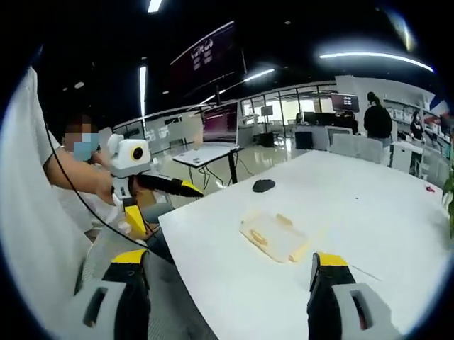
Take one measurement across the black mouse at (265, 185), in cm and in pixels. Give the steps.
Real span ~ 8.7 cm
Opposite edges: (253, 185), (274, 185)
Apparent span = 274 - 253 = 21 px
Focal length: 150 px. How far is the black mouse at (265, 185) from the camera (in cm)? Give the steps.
Distance = focal length * real span / apparent span = 150 * 8.7 / 21 = 62.1 cm
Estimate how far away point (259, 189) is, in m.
0.590
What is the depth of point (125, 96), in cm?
300.2
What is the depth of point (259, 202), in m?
0.523
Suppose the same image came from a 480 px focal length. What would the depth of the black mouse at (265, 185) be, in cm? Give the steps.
Distance = focal length * real span / apparent span = 480 * 8.7 / 21 = 198.9 cm
